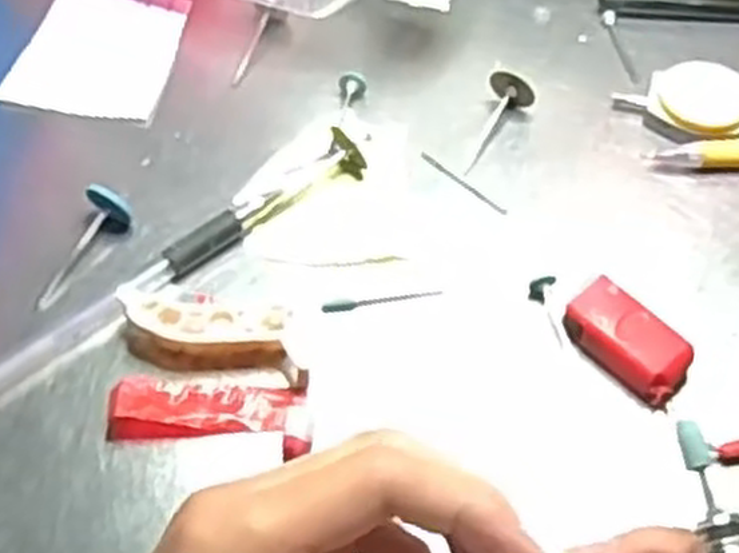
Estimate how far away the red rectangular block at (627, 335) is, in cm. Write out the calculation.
Endpoints: (574, 296), (682, 387)
Real size ≈ 4.8 cm
Size in the image = √((682 - 574)² + (387 - 296)²) = 141 px
Focal length ≈ 1040 px
Distance from the camera = focal length · real size / size in the image = 1040 · 4.8 / 141 = 35.4 cm
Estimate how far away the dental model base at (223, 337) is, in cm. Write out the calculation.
Endpoints: (125, 340), (307, 367)
Real size ≈ 6.1 cm
Size in the image = √((307 - 125)² + (367 - 340)²) = 184 px
Distance from the camera = focal length · real size / size in the image = 1040 · 6.1 / 184 = 34.5 cm
